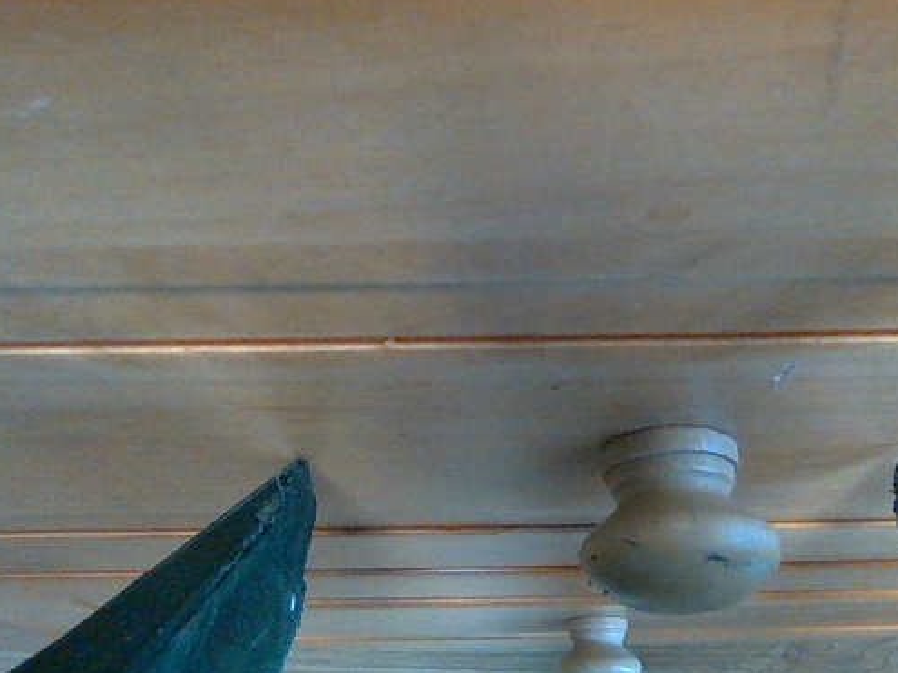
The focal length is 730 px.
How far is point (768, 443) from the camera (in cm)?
9.6
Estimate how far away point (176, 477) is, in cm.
10.3
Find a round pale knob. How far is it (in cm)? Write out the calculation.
Pixel: (599, 666)
Opposite edges: (566, 654), (634, 654)
Size in pixels = 634 - 566 = 68 px
Real size ≈ 2.0 cm
Depth = focal length × real size / size in pixels = 730 × 2.0 / 68 = 21.5 cm
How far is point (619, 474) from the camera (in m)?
0.092
